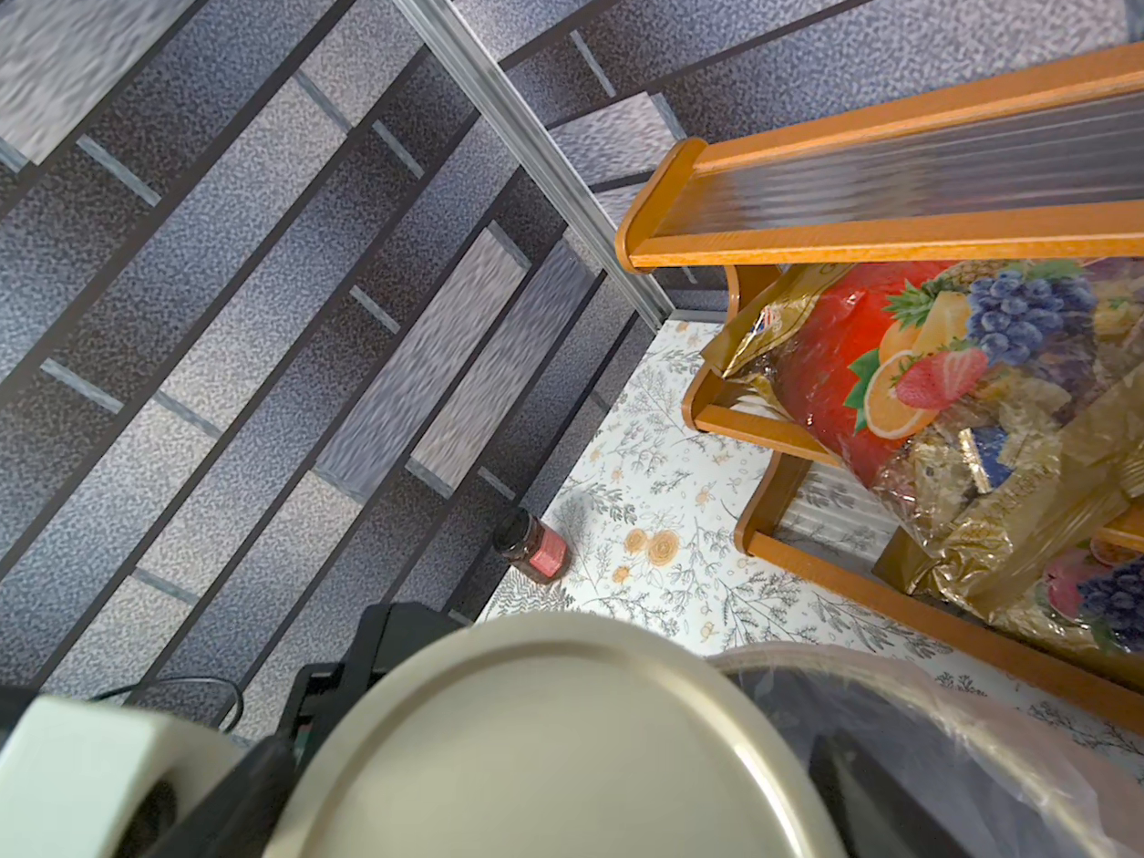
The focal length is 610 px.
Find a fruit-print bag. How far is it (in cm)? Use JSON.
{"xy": [1009, 389], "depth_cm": 30.4}
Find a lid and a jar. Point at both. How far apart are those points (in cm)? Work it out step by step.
Lid: pixel (553, 796), depth ≈ 8.2 cm
Jar: pixel (535, 549), depth ≈ 70.4 cm
Gap in the image plane ≈ 9.3 cm
Depth gap = 70.4 - 8.2 = 62.2 cm
Distance = sqrt(gap in the image plane^2 + depth gap^2) = sqrt(9.3^2 + 62.2^2) = 62.9 cm
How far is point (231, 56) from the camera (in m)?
0.59
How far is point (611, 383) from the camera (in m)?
0.93
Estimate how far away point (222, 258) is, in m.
0.61
